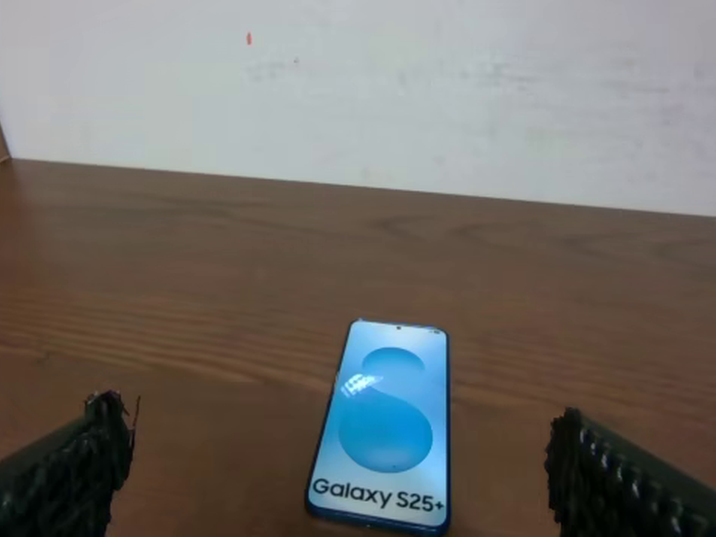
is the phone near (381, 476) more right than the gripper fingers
yes

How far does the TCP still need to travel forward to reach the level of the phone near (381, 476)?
4.4 in

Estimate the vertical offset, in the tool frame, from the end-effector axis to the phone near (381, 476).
down 5.5 in

